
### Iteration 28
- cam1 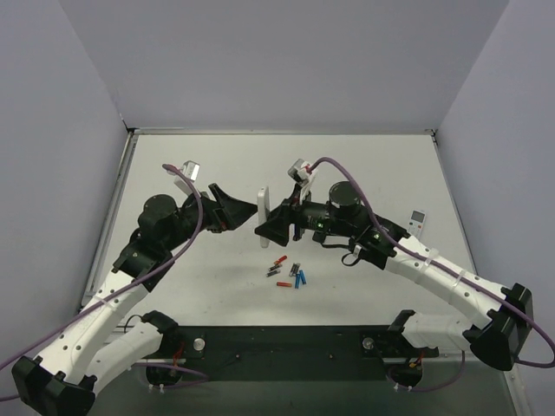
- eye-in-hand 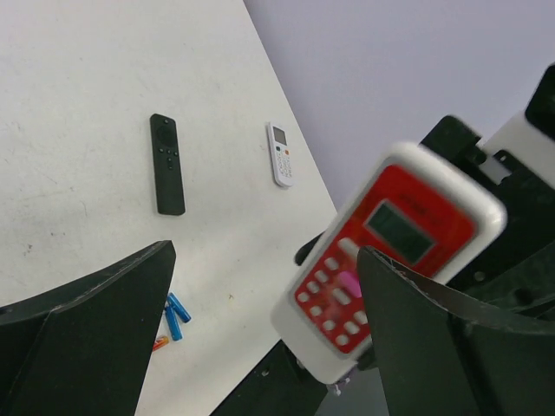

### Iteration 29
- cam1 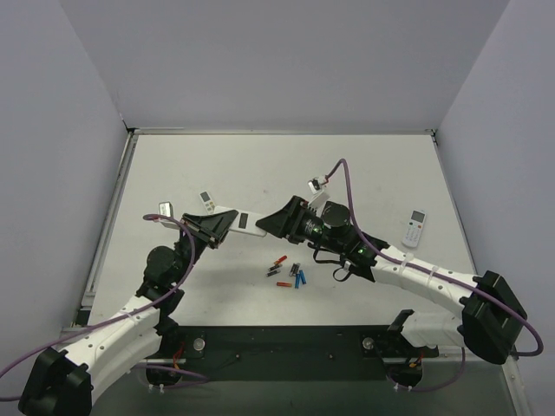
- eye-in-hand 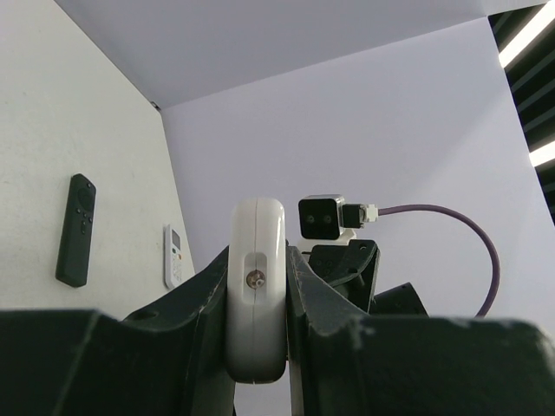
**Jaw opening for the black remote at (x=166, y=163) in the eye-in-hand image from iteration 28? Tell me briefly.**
The black remote at (x=166, y=163) in the eye-in-hand image from iteration 28: about 3.7 cm.

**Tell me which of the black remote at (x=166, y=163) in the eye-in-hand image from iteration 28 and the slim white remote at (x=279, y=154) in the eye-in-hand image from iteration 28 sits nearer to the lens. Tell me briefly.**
That would be the black remote.

